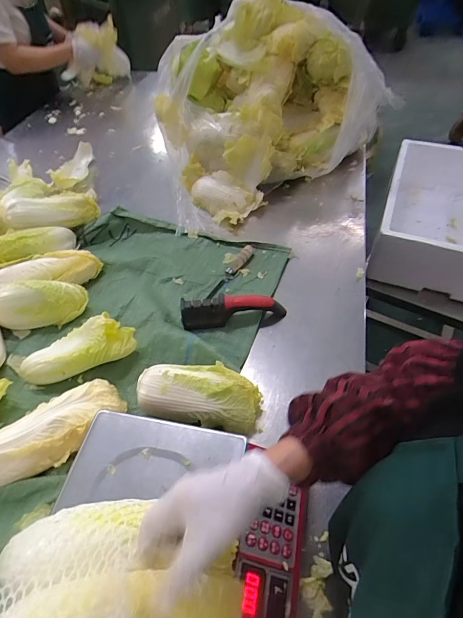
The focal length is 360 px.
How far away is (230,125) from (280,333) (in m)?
0.59

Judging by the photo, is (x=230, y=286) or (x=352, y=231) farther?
(x=352, y=231)

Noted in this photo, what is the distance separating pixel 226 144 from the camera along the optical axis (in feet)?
3.16

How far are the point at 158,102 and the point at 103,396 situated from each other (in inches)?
30.53

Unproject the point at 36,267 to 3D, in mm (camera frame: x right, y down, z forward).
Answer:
(-414, -88, 773)

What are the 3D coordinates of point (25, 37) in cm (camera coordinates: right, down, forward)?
(-85.1, -112.2, 150.5)

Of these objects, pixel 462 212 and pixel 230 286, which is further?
pixel 462 212

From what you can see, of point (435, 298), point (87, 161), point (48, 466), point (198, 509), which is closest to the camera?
point (198, 509)

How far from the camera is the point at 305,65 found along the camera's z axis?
100.1 centimetres

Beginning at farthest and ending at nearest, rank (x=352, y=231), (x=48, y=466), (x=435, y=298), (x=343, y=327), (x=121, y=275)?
(x=435, y=298) → (x=352, y=231) → (x=121, y=275) → (x=343, y=327) → (x=48, y=466)

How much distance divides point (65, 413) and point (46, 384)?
12.9cm

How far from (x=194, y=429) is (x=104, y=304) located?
414 mm

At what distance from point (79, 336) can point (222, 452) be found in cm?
35.1

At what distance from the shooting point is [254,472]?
1.012 feet

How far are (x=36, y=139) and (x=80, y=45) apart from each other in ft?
1.63

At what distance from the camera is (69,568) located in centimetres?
33.4

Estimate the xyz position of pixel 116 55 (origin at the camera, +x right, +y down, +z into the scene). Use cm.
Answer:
(-52.5, -115.2, 165.5)

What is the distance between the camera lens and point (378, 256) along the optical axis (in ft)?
3.34

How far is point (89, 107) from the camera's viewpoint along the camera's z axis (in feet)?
5.41

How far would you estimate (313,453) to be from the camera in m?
0.33

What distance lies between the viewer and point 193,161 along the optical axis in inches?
39.58

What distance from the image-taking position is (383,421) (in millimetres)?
337

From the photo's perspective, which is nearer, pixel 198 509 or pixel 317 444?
pixel 198 509
